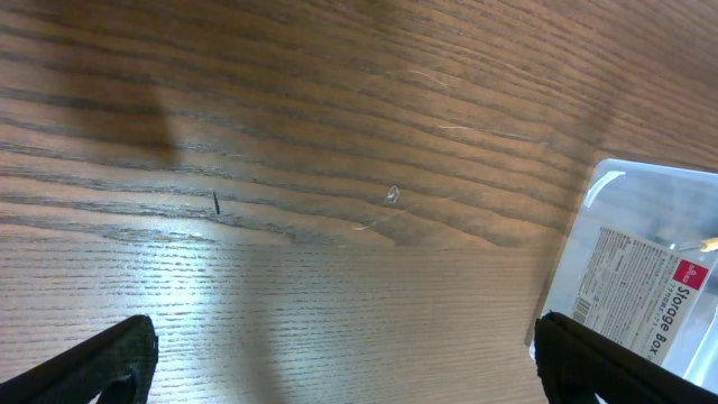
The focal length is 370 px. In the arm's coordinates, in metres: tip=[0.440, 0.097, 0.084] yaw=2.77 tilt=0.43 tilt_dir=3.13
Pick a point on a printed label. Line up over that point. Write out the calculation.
Printed label: at (642, 284)
Spot straight below the gripper: (283, 217)
Error right in the picture ≈ 0.193 m
Error up in the picture ≈ -0.045 m
Picture right, in the arm's axes = (cos(yaw), sin(yaw)) = (cos(2.77), sin(2.77)) = (-0.932, 0.363)
Picture up, in the arm's axes = (-sin(yaw), cos(yaw)) = (-0.363, -0.932)
Move = error right × picture right + error up × picture up = 0.193 × (-0.932, 0.363) + (-0.045) × (-0.363, -0.932) = (-0.164, 0.112) m
New position = tip + move = (0.440, 0.097) + (-0.164, 0.112) = (0.276, 0.209) m
Distance to move = √((-0.164)² + 0.112²) = 0.199 m
Lined up already (within 0.02 m)? 0.199 ≥ 0.02, so no
